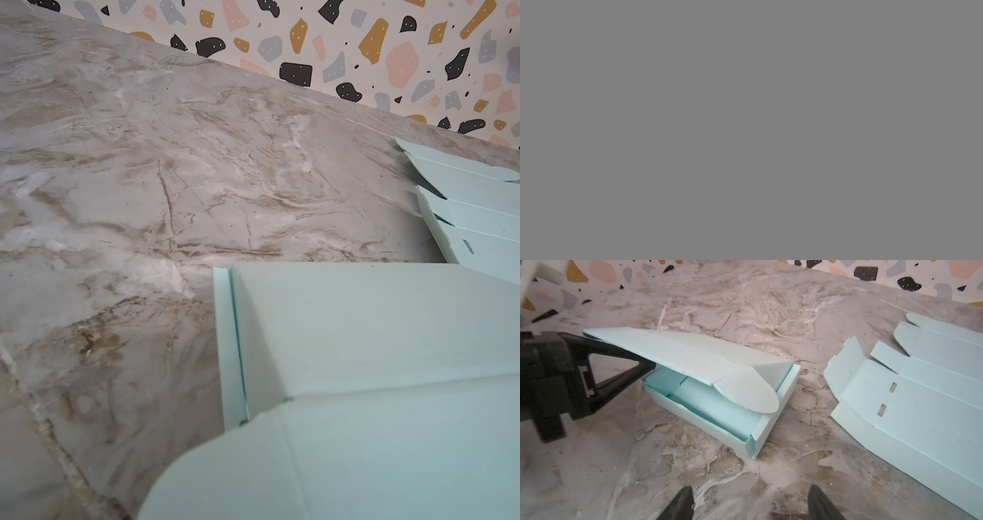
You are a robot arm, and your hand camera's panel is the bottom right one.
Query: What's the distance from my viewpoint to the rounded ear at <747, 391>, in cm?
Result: The depth is 12.0cm.
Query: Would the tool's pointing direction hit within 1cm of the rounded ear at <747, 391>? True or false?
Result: False.
